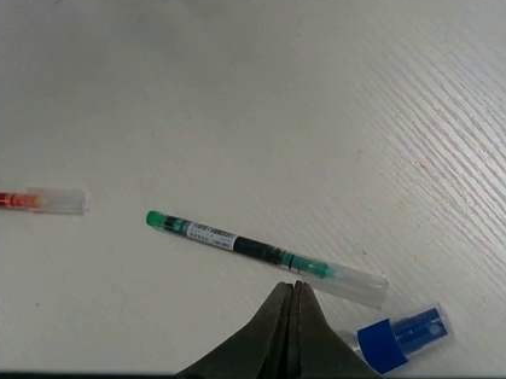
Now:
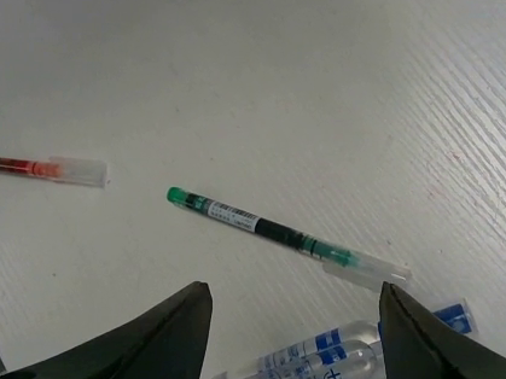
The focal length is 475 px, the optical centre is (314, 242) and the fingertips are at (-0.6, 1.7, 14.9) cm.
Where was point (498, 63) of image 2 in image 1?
[457, 75]
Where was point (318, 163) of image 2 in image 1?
[291, 180]
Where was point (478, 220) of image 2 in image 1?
[449, 226]
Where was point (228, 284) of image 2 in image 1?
[211, 302]
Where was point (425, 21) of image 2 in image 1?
[386, 39]
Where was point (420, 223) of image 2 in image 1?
[393, 232]
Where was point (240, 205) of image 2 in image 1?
[218, 225]
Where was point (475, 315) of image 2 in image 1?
[451, 318]
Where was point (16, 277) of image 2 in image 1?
out of view
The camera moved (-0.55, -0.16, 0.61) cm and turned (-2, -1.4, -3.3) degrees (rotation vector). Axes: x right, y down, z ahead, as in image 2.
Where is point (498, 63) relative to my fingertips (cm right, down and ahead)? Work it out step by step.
Match in image 1: (457, 75)
Lens distortion: small
Without the rotation = (457, 75) rotated by (2, 1.4, 3.3) degrees = (482, 64)
Parallax in x = 482 - 498 = -16 px
Pixels from centre = 482 - 314 = 168 px
Depth = (focal length × move right - pixels from centre × move ahead) / parallax = (475 × (-0.55) - 168 × 0.61) / (-16) = (-261.25 - 102.48) / (-16) = -363.73 / (-16) = 22.7 cm
Right of the camera ≈ 8.9 cm
Down from the camera ≈ -8.7 cm
Offset = (right, down, depth) - fingertips = (8.9, -8.7, 22.7) - (-0.6, 1.7, 14.9) = (9.5, -10.4, 7.8) cm
Between the fingers? no
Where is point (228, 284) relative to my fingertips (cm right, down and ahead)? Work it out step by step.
Match in image 1: (211, 302)
Lens distortion: small
Without the rotation = (211, 302) rotated by (2, 1.4, 3.3) degrees = (221, 279)
Parallax in x = 221 - 228 = -7 px, too small to triangulate
Depth ≈ 25.9 cm
Right of the camera = (x - centre x) × depth / focal length = (228 - 314) × 25.9 / 475 = -4.7 cm
Down from the camera = (y - centre y) × depth / focal length = (284 - 242) × 25.9 / 475 = 2.3 cm
Offset = (right, down, depth) - fingertips = (-4.7, 2.3, 25.9) - (-0.6, 1.7, 14.9) = (-4.1, 0.6, 11.0) cm
Between the fingers? no
